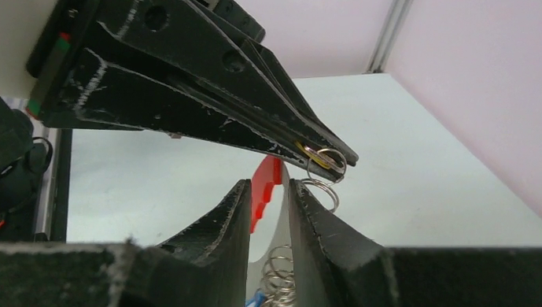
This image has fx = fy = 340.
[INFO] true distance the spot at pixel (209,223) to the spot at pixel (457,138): 72.2 cm.
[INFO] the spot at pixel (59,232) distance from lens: 41.8 cm.
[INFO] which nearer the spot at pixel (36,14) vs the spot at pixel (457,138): The spot at pixel (36,14).
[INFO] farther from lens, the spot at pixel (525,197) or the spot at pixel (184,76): The spot at pixel (525,197).
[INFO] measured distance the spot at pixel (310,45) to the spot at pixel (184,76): 71.9 cm.
